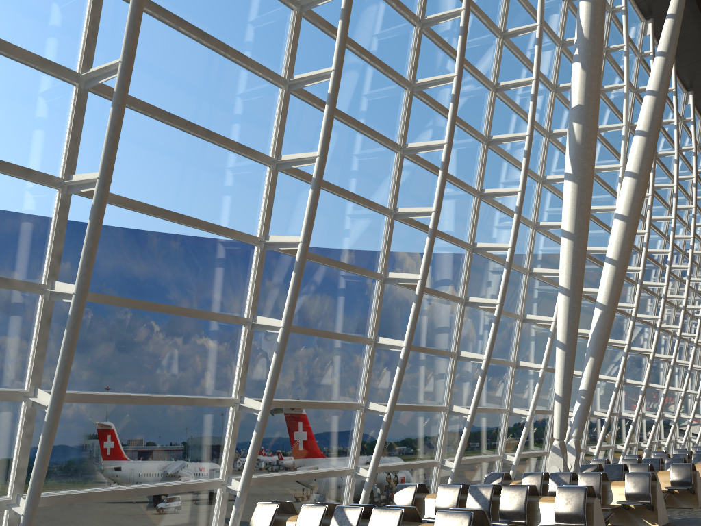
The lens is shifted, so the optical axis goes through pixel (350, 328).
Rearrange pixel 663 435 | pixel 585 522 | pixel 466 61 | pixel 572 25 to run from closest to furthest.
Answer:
pixel 585 522 < pixel 466 61 < pixel 572 25 < pixel 663 435

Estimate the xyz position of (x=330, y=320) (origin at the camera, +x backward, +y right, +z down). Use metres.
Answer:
(-9.57, -0.32, -0.13)

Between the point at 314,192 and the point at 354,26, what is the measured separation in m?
3.41

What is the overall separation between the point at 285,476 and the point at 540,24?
9888 mm

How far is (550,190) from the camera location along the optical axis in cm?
1500

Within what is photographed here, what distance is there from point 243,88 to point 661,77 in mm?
11957

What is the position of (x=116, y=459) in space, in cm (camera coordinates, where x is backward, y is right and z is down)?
(-709, -275, 154)

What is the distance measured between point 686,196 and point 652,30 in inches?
321

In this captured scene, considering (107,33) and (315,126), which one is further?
(315,126)

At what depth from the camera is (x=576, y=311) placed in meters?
12.4

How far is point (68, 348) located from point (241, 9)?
4.92 m

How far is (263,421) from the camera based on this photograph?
787cm

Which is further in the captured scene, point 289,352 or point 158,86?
point 289,352

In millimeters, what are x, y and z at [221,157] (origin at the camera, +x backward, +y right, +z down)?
(-7768, -1661, -2196)

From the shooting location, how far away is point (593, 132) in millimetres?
11885

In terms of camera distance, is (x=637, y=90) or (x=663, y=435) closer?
(x=637, y=90)

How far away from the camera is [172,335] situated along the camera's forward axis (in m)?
7.48

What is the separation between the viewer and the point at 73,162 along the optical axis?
6.33 meters

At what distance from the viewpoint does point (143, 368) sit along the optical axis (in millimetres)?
7235

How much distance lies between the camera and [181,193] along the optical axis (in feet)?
24.3

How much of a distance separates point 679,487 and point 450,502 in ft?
18.9

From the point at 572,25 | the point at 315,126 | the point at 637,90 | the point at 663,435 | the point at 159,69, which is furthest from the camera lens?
the point at 663,435

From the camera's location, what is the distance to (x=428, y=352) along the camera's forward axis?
455 inches
